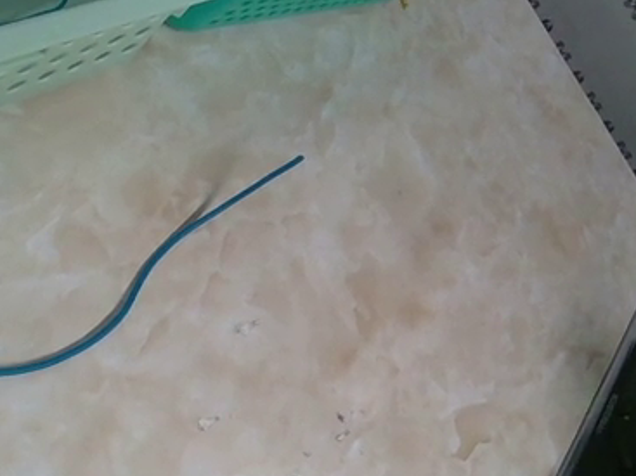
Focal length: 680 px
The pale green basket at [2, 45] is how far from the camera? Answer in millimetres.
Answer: 213 mm
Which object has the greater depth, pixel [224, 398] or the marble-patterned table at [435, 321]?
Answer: the marble-patterned table at [435, 321]
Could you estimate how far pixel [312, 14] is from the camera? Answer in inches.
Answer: 17 in
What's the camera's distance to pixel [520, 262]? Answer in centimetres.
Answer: 49 cm
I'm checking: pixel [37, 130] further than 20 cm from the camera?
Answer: yes
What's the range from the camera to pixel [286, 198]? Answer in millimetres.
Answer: 377 mm
